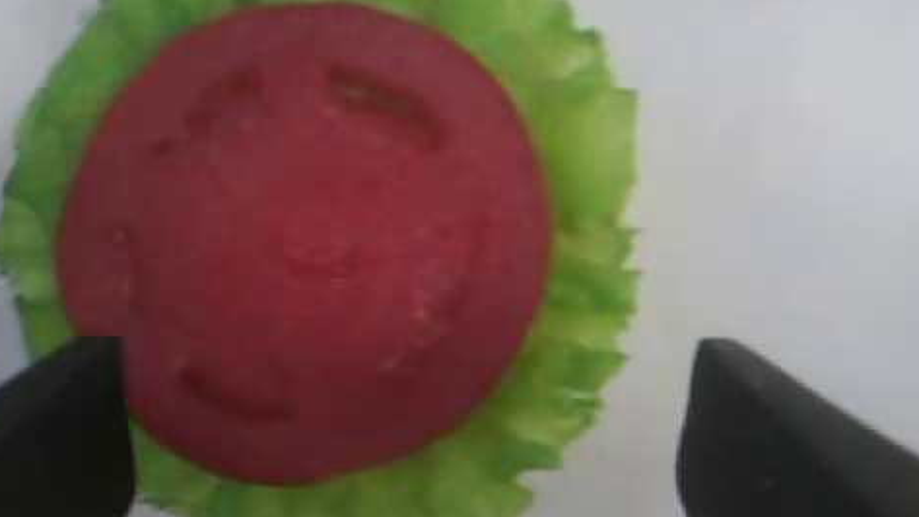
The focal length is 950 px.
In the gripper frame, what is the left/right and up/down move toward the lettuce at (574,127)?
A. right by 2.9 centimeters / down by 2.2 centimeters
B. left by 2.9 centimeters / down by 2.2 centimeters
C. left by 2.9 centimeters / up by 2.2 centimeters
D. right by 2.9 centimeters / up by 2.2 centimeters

D

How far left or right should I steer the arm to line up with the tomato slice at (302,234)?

Left by 1.8 centimeters.

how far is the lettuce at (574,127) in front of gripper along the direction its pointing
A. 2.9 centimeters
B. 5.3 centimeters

B

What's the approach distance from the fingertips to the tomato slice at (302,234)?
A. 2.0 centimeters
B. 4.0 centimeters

B

